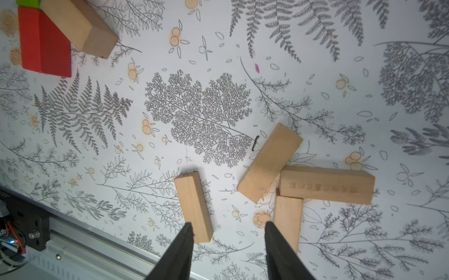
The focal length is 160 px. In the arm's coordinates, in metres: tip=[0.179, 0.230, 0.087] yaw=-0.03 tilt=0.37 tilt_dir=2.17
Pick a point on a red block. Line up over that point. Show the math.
Red block: pixel (44, 43)
Spot straight below the gripper: (242, 183)
Error right in the image ≈ -0.214 m
Error up in the image ≈ 0.134 m
Image right, in the arm's axes = (cos(yaw), sin(yaw)) = (cos(-0.03), sin(-0.03)) = (1.000, -0.030)
Image up, in the arm's axes = (-sin(yaw), cos(yaw)) = (0.030, 1.000)
Move = error right · image right + error up · image up = -0.214 · (1.000, -0.030) + 0.134 · (0.030, 1.000) = (-0.210, 0.140) m
Target = tip + move = (0.179, 0.230) + (-0.210, 0.140) = (-0.031, 0.370) m
Distance to move = √((-0.210)² + 0.140²) = 0.252 m
Lined up before the move (within 0.02 m)? 0.252 ≥ 0.02, so no
